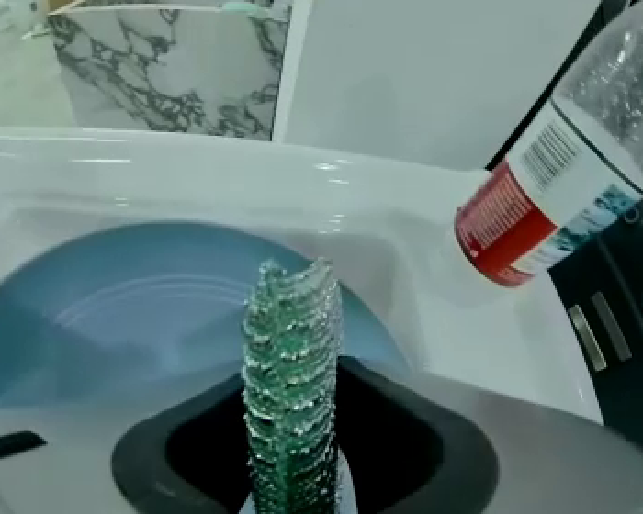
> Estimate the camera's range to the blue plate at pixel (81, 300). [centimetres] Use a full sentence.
In camera coordinates, the blue plate at pixel (81, 300) has a depth of 11.6 centimeters.
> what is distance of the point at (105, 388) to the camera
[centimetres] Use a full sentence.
The depth of the point at (105, 388) is 11.3 centimeters.
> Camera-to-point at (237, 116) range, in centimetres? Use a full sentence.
Judging by eye, the point at (237, 116) is 52.3 centimeters from the camera.
